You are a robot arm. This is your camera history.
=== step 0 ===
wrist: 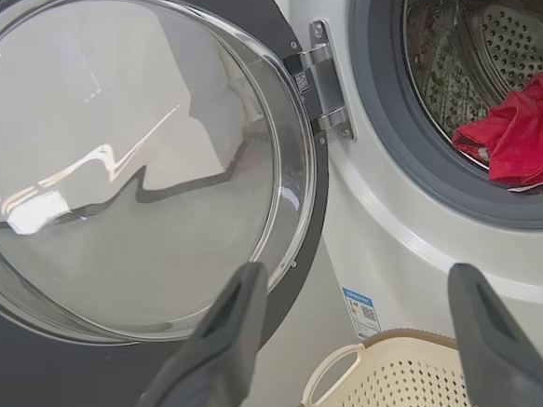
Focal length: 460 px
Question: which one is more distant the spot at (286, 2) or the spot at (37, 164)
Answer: spot at (286, 2)

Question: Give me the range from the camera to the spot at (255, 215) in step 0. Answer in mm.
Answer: 471

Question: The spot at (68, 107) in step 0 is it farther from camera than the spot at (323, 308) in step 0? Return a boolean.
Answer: False

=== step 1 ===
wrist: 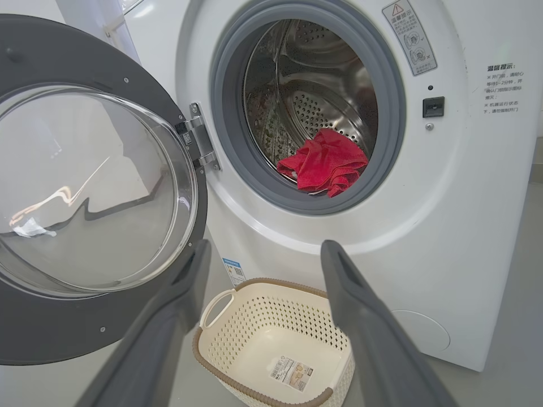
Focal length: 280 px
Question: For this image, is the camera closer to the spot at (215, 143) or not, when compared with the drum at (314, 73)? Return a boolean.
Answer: True

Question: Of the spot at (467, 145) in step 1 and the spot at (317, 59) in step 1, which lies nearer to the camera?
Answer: spot at (467, 145) in step 1

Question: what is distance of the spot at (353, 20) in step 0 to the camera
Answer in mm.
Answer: 431

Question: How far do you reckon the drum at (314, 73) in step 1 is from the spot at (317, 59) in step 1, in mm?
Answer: 29

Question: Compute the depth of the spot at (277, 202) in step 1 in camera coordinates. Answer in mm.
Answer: 508

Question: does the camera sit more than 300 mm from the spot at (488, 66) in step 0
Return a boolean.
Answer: True

